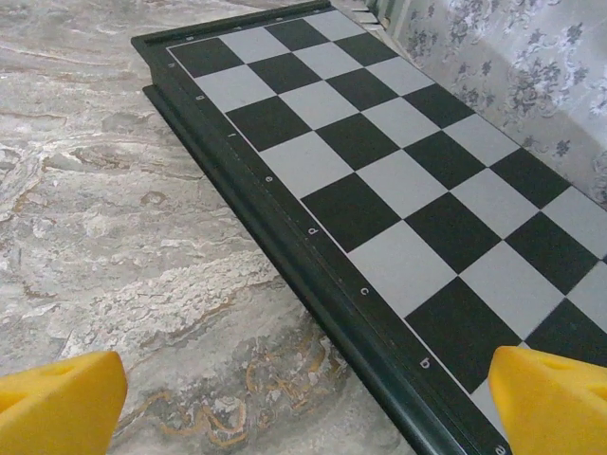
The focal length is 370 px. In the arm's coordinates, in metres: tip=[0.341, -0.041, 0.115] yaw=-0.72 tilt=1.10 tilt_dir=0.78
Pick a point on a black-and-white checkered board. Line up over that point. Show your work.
Black-and-white checkered board: at (379, 160)
Spot straight below the gripper: (283, 433)
Error right in the image ≈ 0.052 m
Error up in the image ≈ 0.139 m
Image right, in the arm's axes = (cos(yaw), sin(yaw)) = (cos(-0.72), sin(-0.72)) = (0.752, -0.659)
Image up, in the arm's axes = (-sin(yaw), cos(yaw)) = (0.659, 0.752)
Move = error right × image right + error up × image up = 0.052 × (0.752, -0.659) + 0.139 × (0.659, 0.752) = (0.131, 0.070) m
Target = tip + move = (0.341, -0.041) + (0.131, 0.070) = (0.472, 0.029) m
Distance to move = √(0.131² + 0.070²) = 0.149 m
Lined up to begin with (within 0.02 m)? 0.149 ≥ 0.02, so no
